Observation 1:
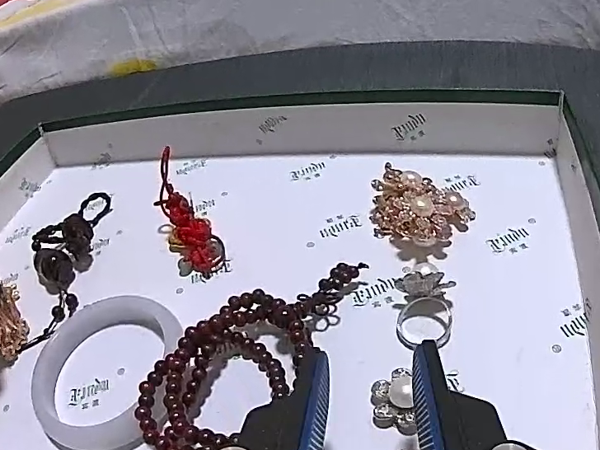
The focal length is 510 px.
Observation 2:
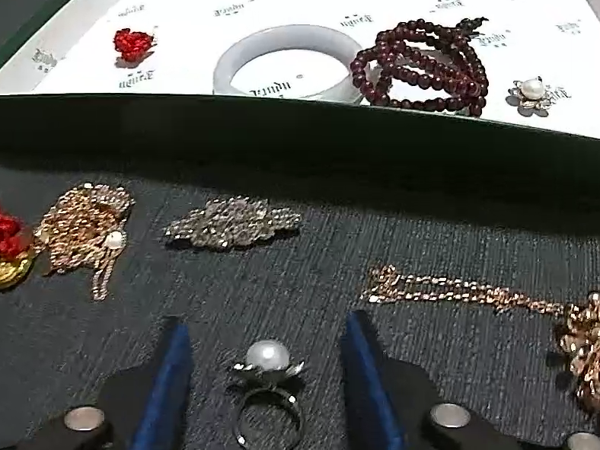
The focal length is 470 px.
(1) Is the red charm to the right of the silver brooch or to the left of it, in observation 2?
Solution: left
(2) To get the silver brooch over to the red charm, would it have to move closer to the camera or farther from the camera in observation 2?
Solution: farther
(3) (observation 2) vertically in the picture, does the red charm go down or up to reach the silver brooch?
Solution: down
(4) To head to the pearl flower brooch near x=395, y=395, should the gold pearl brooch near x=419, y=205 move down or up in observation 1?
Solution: down
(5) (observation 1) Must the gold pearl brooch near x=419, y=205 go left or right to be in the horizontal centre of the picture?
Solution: left
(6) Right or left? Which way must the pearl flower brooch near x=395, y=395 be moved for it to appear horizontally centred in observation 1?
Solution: left
